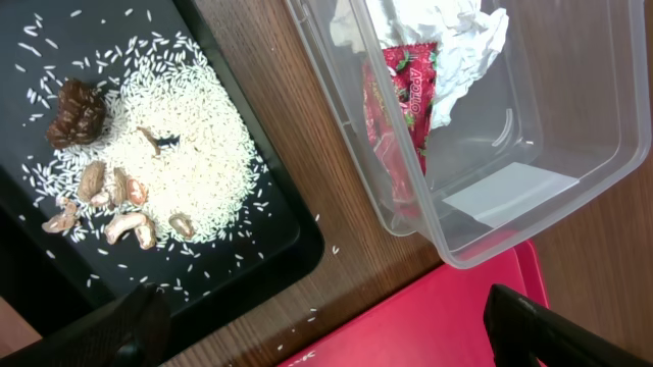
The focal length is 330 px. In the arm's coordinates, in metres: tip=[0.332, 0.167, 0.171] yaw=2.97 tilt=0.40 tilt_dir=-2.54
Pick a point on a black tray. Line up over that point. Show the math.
Black tray: at (243, 284)
Spot straight below the gripper: (261, 187)
Offset right in the image ≈ -0.017 m
Offset up in the image ≈ -0.081 m
Image right, in the arm's axes = (cos(yaw), sin(yaw)) = (cos(2.97), sin(2.97)) = (-0.985, 0.171)
Image up, in the arm's axes = (-sin(yaw), cos(yaw)) = (-0.171, -0.985)
Move = offset right · image right + offset up · image up = -0.017 · (-0.985, 0.171) + (-0.081) · (-0.171, -0.985) = (0.031, 0.077) m
New position = tip + move = (0.332, 0.167) + (0.031, 0.077) = (0.363, 0.244) m
Length of the move = √(0.031² + 0.077²) = 0.083 m
Lined up already (within 0.02 m)? 0.083 ≥ 0.02, so no
